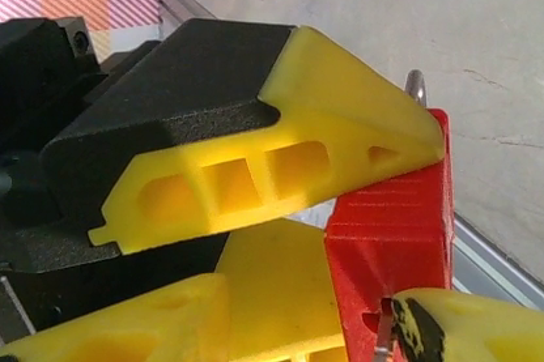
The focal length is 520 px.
I need to center on the padlock at (391,243). Shift left or right? Tell me briefly.
The answer is right.
What is the up/down distance the TCP must travel in the tool frame to align with the padlock at (391,243)? (Unit: inches) Tell me briefly.
You need 0.6 inches up.
